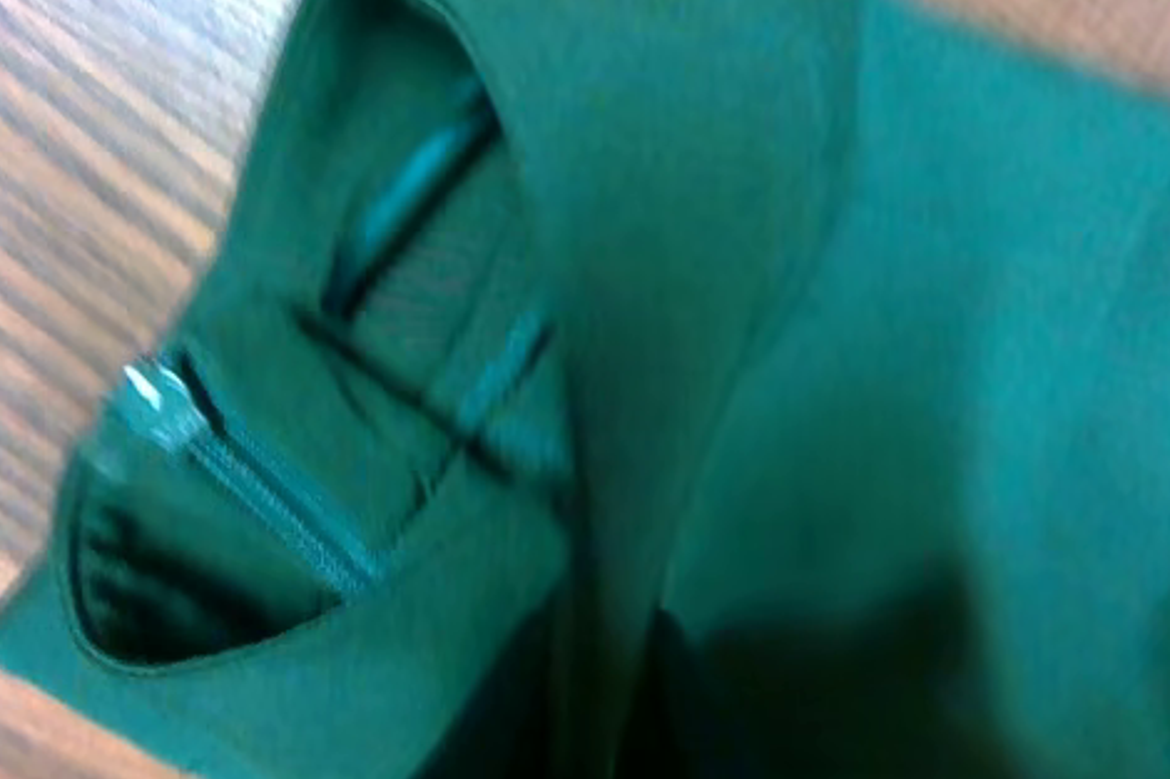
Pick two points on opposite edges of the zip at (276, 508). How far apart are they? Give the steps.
True span ≈ 5.2 cm
Endpoints: (125, 367), (363, 590)
Apparent span = √((363 - 125)² + (590 - 367)²) = 326 px
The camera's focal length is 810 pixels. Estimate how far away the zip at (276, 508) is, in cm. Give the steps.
Distance = focal length · true span / apparent span = 810 · 5.2 / 326 = 12.9 cm
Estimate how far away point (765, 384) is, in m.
0.135
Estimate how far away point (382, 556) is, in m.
0.135
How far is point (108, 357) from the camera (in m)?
0.127
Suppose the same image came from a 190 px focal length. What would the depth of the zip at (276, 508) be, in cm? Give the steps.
Distance = focal length · true span / apparent span = 190 · 5.2 / 326 = 3.0 cm
